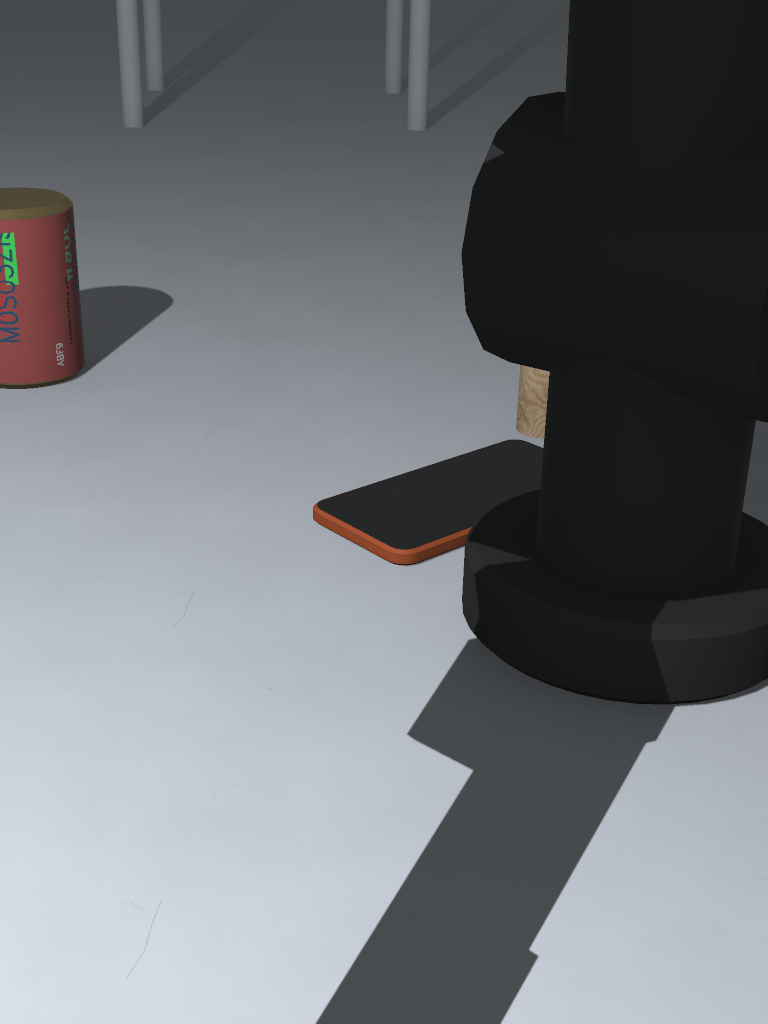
Input: Now find how far the phone at pixel [432, 502] is from the spot at [681, 989]. Answer in cm. Leave out the unit.
Output: 32
Input: The spot at [702, 584] is further than the spot at [681, 989] by how much in cm? Leave out the unit.
Output: 15
Input: Give me the range from the camera to the phone at pixel [432, 502]. Answer in cm. Leave out the unit.
Output: 65
Input: Of the spot at [512, 647] and the spot at [448, 206], which has the smaller depth?
Output: spot at [512, 647]
